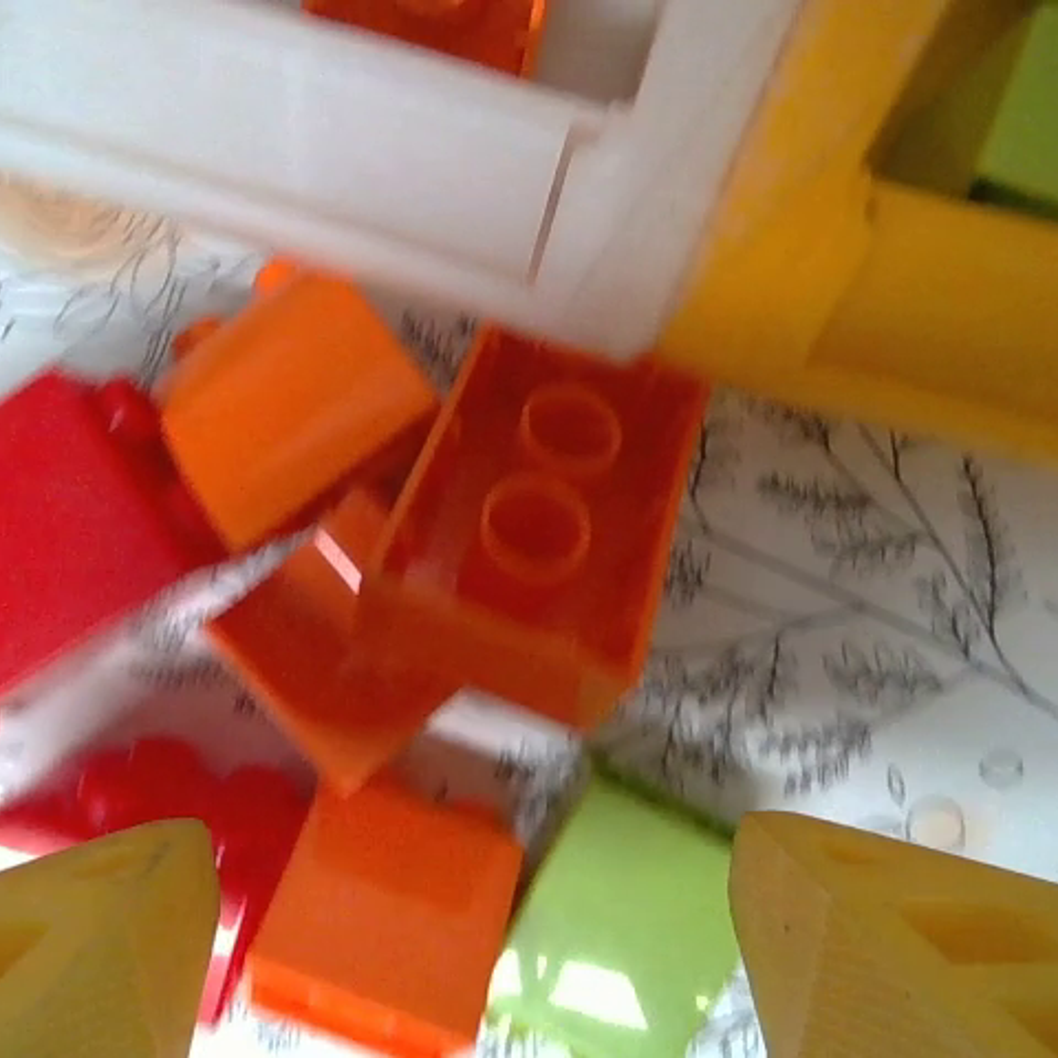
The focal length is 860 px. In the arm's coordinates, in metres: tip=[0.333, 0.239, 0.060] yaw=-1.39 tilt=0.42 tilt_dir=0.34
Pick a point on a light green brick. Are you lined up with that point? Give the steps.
Light green brick: pixel (624, 913)
Spot straight below the gripper: (491, 745)
Gap right in the picture ≈ 0.020 m
Gap up in the picture ≈ -0.020 m
Picture right, in the arm's axes = (cos(yaw), sin(yaw)) = (cos(-1.39), sin(-1.39)) = (0.180, -0.984)
Picture up, in the arm's axes = (-sin(yaw), cos(yaw)) = (0.984, 0.180)
Move = gap right * picture right + gap up * picture up = 0.020 * (0.180, -0.984) + (-0.020) * (0.984, 0.180) = (-0.016, -0.023) m
New position = tip + move = (0.333, 0.239) + (-0.016, -0.023) = (0.317, 0.216) m
Length of the move = sqrt((-0.016)^2 + (-0.023)^2) = 0.028 m
Lined up (within 0.02 m)? 0.028 >= 0.02, so no
